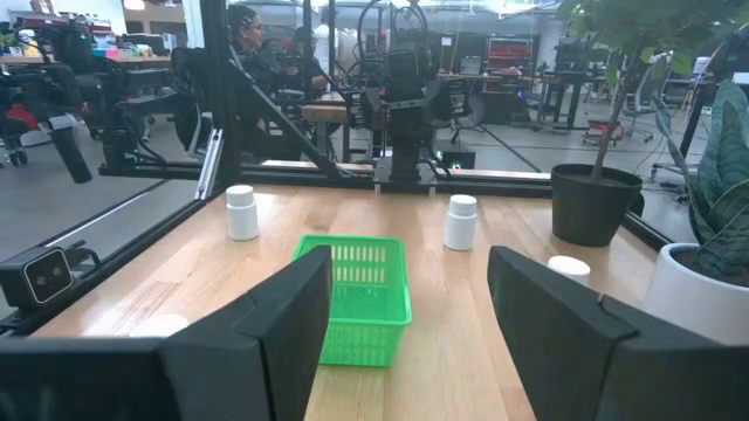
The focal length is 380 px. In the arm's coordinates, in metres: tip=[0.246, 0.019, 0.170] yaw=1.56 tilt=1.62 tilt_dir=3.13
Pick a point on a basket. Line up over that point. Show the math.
Basket: pixel (350, 297)
Going straight down, the gripper lands: below the image
Offset right in the image ~ -0.032 m
Offset up in the image ~ 0.271 m
Image right, in the arm's axes = (cos(yaw), sin(yaw)) = (cos(1.56), sin(1.56)) = (0.011, 1.000)
Image up, in the arm's axes = (-sin(yaw), cos(yaw)) = (-1.000, 0.011)
Move = offset right * image right + offset up * image up = -0.032 * (0.011, 1.000) + 0.271 * (-1.000, 0.011) = (-0.271, -0.029) m
Target = tip + move = (0.246, 0.019) + (-0.271, -0.029) = (-0.025, -0.010) m
Distance to move = sqrt((-0.271)**2 + (-0.029)**2) = 0.273 m
Lined up to begin with (within 0.02 m)? 0.273 >= 0.02, so no
